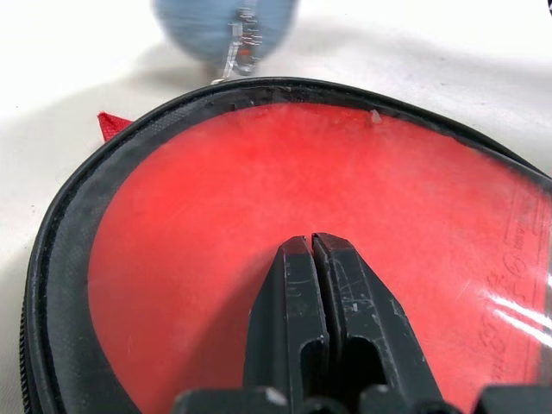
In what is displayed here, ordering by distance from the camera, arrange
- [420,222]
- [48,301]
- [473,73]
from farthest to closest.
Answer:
[473,73] → [420,222] → [48,301]

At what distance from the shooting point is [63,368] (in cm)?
7.4

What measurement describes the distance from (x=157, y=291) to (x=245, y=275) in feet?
0.083

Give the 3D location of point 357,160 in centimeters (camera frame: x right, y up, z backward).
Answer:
(3.3, 2.0, -14.0)

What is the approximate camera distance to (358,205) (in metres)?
0.126

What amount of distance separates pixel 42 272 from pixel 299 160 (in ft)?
0.302

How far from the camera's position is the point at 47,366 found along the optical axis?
0.073m

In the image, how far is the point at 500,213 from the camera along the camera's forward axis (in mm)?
133

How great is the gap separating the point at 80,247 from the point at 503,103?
0.269 m

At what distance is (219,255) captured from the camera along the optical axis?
10.5 centimetres

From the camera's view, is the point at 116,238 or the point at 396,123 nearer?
the point at 116,238

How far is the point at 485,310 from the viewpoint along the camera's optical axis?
0.106 m

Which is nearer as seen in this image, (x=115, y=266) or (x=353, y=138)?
(x=115, y=266)

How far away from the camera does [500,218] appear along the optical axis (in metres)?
0.131

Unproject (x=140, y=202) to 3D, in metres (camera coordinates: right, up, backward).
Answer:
(-0.045, 0.003, -0.111)

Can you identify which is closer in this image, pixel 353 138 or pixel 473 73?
pixel 353 138

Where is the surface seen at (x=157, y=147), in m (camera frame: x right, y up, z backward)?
(-0.044, 0.023, -0.125)

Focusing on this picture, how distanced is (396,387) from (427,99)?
221 millimetres

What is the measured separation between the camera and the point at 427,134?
15.7cm

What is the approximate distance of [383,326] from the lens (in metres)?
0.062

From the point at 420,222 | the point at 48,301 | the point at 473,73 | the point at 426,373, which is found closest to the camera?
the point at 426,373

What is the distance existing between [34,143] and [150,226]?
0.294 feet

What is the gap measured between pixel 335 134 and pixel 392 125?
0.030 meters
